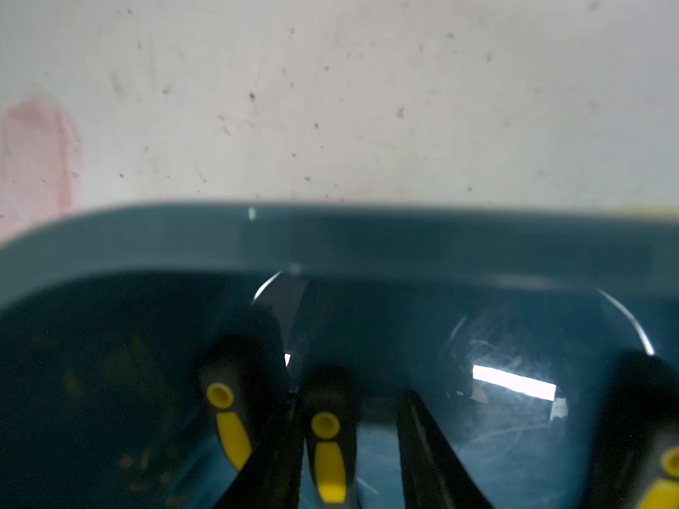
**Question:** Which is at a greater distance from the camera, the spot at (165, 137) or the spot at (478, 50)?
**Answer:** The spot at (165, 137).

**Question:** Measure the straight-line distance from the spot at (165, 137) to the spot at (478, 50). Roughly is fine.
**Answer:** About 10 centimetres.

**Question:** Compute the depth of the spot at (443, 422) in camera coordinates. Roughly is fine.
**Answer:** About 9 centimetres.

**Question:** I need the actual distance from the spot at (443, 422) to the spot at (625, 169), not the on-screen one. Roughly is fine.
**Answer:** About 9 centimetres.

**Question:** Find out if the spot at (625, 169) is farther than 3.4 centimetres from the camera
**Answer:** Yes.

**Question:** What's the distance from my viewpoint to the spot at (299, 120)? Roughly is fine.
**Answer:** About 9 centimetres.

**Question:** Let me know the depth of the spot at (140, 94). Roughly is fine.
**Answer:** About 9 centimetres.

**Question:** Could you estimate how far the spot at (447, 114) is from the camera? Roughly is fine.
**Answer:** About 8 centimetres.

